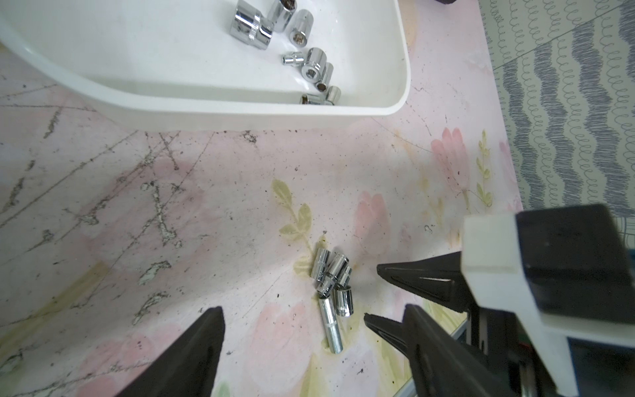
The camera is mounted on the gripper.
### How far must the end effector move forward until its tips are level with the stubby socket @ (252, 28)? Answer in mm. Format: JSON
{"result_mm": 157}

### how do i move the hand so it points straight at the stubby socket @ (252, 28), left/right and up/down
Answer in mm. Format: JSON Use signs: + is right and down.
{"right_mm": -50, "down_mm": -119}

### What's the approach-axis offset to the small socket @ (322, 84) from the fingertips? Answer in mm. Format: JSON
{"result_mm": 176}

